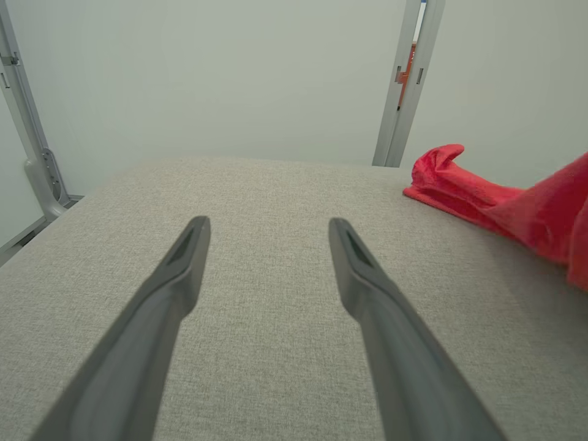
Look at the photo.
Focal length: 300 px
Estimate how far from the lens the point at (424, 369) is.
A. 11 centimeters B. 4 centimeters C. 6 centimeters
C. 6 centimeters
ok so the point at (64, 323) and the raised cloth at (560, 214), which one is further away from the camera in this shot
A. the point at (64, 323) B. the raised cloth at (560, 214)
B. the raised cloth at (560, 214)
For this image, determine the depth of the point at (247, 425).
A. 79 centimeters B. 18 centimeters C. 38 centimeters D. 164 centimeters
B. 18 centimeters
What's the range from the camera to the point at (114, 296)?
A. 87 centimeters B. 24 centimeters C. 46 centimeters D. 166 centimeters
B. 24 centimeters
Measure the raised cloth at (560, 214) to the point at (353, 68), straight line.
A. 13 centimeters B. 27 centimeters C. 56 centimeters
C. 56 centimeters
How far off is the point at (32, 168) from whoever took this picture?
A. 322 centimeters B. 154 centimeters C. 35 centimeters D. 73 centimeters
D. 73 centimeters
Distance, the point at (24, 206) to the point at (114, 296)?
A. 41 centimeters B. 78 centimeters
B. 78 centimeters
